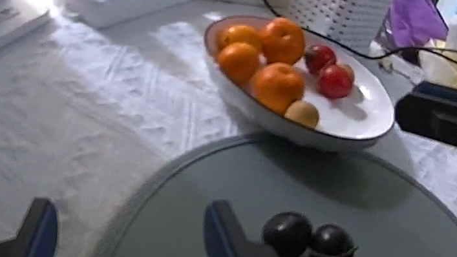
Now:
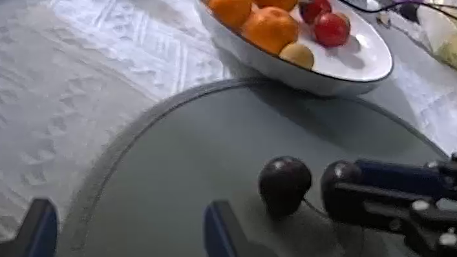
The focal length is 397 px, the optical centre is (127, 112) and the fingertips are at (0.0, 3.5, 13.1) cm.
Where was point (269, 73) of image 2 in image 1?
[275, 131]
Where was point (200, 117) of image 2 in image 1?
[209, 175]
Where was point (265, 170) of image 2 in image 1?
[268, 224]
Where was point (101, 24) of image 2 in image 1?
[111, 76]
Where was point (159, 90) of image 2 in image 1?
[169, 148]
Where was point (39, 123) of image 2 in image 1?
[52, 182]
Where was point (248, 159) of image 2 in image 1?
[252, 214]
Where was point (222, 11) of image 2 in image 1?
[230, 66]
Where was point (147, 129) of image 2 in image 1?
[158, 190]
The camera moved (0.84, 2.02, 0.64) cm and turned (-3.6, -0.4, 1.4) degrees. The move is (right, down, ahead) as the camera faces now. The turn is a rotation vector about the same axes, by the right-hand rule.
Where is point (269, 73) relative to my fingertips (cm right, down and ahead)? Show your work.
Match in image 1: (275, 131)
Lens distortion: too large to triangulate
Depth ≈ 24.7 cm
Right of the camera ≈ 9.3 cm
Down from the camera ≈ -2.5 cm
From the fingertips = (right, down, depth) - fingertips = (9.3, -2.5, 24.7) - (0.0, 3.5, 13.1) = (9.3, -6.0, 11.6) cm
Between the fingers? no
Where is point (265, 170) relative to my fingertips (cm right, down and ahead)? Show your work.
Match in image 1: (268, 224)
Lens distortion: too large to triangulate
Depth ≈ 18.4 cm
Right of the camera ≈ 6.7 cm
Down from the camera ≈ 2.9 cm
From the fingertips = (right, down, depth) - fingertips = (6.7, 2.9, 18.4) - (0.0, 3.5, 13.1) = (6.7, -0.6, 5.3) cm
Between the fingers? no
